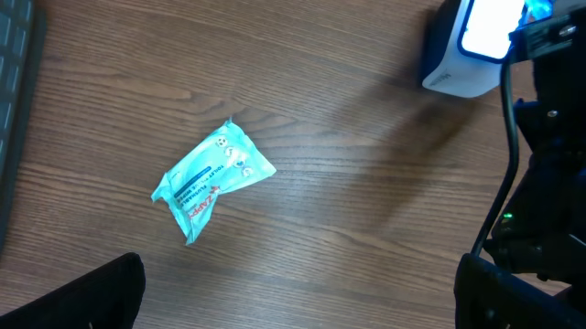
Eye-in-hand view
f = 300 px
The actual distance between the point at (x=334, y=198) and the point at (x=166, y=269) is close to 21.3 centimetres.
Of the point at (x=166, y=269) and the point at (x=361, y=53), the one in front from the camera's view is the point at (x=166, y=269).
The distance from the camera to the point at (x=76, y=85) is 33.4 centimetres.
